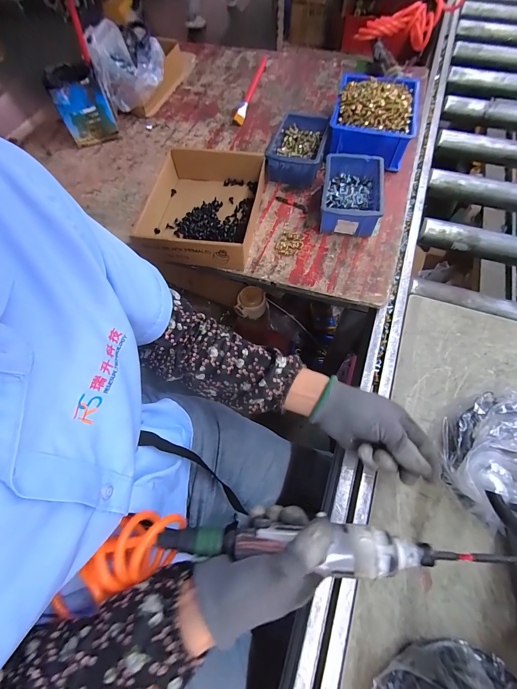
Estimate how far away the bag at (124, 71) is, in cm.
63.7
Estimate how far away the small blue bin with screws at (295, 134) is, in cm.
55.6
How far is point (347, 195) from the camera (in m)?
0.47
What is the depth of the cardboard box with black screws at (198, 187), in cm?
49.0
